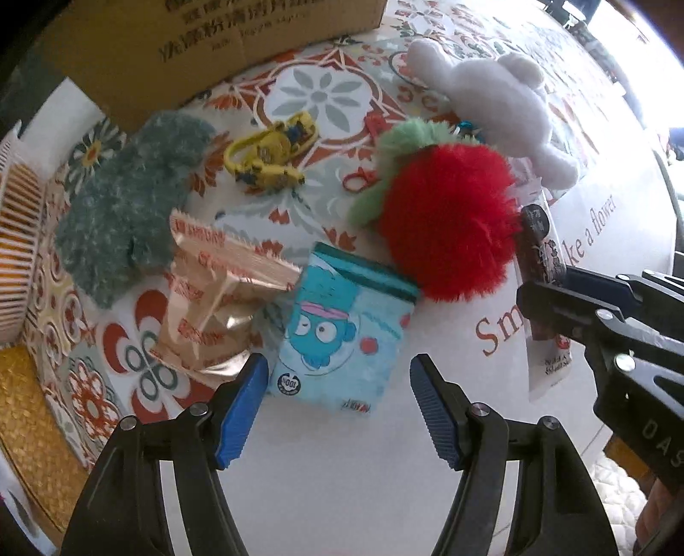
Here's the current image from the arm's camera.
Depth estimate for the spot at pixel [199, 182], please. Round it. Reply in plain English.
14cm, roughly.
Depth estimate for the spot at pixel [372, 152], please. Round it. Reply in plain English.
14cm, roughly.
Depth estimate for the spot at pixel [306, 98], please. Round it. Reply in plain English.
14cm, roughly.
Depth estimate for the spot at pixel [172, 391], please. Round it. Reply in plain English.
13cm, roughly.
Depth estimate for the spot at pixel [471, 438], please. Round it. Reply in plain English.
6cm, roughly.
